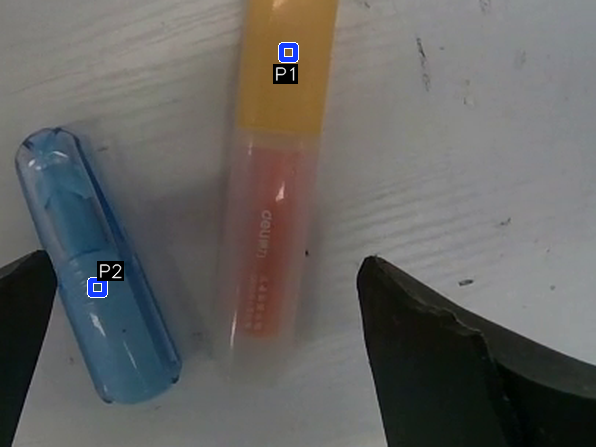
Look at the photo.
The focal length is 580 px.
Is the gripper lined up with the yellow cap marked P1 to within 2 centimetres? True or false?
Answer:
false
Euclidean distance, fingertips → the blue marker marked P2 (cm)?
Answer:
4
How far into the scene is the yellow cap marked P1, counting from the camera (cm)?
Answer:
15
